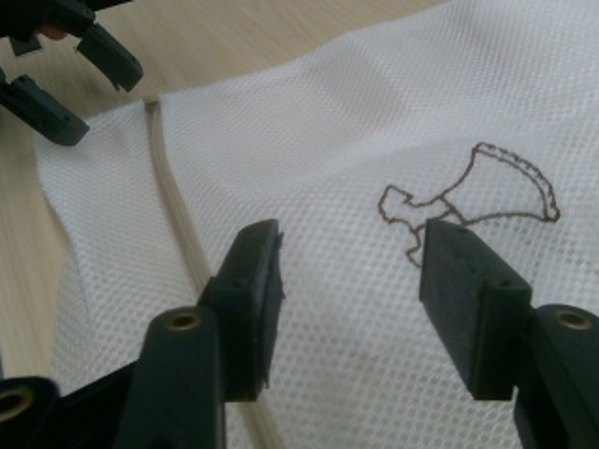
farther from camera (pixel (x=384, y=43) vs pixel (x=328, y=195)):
Pixel (x=384, y=43).
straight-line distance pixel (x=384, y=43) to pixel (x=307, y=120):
97 mm.
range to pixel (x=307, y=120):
263 mm.
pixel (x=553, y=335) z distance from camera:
61 mm.
